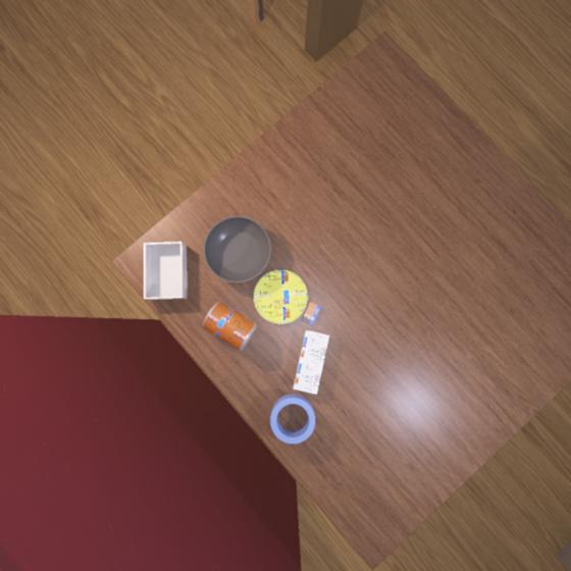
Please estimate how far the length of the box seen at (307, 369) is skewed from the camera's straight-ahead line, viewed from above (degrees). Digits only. 15
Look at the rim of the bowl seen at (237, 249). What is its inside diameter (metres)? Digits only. 0.156
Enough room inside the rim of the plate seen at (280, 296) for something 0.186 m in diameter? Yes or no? No
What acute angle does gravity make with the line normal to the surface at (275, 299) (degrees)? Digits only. 0
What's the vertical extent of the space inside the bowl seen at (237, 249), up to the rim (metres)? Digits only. 0.044
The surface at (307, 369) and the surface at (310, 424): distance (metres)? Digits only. 0.124
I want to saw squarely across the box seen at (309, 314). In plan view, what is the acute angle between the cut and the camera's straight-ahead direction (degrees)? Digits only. 65
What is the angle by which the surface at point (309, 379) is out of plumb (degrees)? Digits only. 90
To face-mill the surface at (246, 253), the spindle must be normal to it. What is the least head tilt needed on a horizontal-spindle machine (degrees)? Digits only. 90
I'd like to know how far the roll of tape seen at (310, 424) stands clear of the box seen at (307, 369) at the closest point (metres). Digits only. 0.016
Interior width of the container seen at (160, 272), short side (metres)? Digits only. 0.085
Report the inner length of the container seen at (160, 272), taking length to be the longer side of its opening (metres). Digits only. 0.129
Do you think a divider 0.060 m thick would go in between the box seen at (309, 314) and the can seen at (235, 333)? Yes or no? Yes
